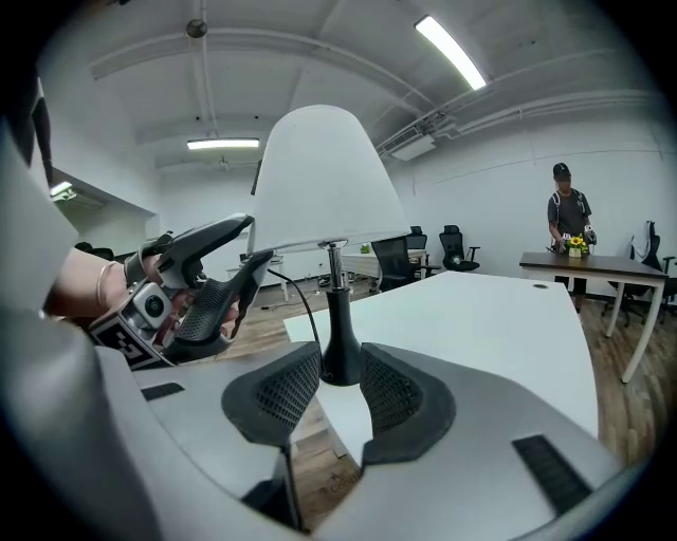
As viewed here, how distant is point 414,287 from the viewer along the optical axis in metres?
0.65

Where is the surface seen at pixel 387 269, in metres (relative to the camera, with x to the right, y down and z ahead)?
(0.504, 0.043, 1.697)

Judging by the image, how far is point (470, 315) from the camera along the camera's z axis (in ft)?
1.18

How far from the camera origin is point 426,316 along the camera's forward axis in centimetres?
40.4

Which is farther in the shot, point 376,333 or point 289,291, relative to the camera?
point 289,291

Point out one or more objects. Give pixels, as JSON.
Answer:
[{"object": "person", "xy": [567, 210]}]

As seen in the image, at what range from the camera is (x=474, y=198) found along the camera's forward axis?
7.465ft

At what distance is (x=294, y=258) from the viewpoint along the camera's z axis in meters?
4.21

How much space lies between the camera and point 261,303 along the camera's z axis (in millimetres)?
2846

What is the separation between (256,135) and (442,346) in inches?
155.02

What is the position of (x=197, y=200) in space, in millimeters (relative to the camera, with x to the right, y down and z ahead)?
(-3441, -1577, 2907)

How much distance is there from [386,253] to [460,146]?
2.81 metres

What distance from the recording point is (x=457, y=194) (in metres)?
2.54

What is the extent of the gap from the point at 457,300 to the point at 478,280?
0.28 meters

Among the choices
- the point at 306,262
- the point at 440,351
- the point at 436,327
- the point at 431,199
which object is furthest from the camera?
the point at 306,262

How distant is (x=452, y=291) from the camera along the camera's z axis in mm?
545

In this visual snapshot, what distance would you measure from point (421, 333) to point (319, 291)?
3.11 m

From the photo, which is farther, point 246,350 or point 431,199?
point 431,199
